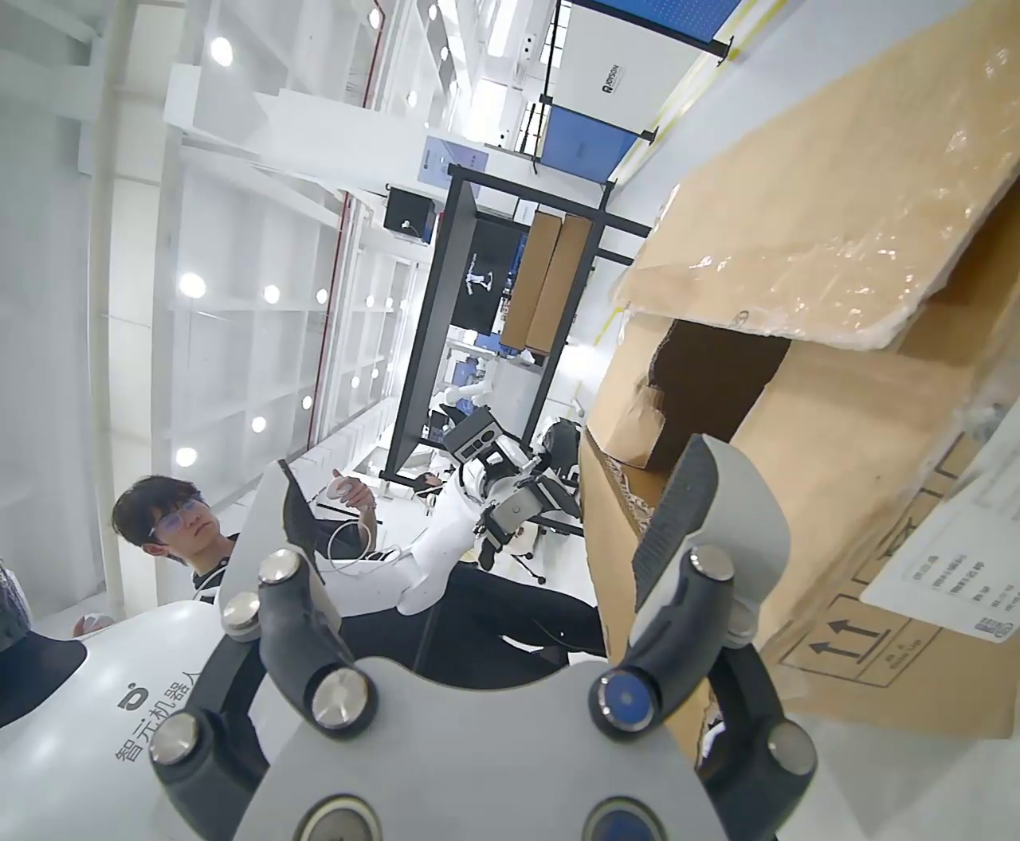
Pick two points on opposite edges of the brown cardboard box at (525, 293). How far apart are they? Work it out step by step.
Actual size: about 30.4 cm
Opposite edges: (510, 346), (549, 214)
Size in the image = sqrt((549 - 510)^2 + (346 - 214)^2) = 138 px
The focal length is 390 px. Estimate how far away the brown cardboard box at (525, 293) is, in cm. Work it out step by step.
Depth = focal length * actual size / size in the image = 390 * 30.4 / 138 = 85.9 cm
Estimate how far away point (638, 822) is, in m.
0.04
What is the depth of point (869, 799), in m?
0.19
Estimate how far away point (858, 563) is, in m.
0.11
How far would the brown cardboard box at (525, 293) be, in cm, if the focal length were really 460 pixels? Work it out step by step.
Depth = focal length * actual size / size in the image = 460 * 30.4 / 138 = 101.3 cm
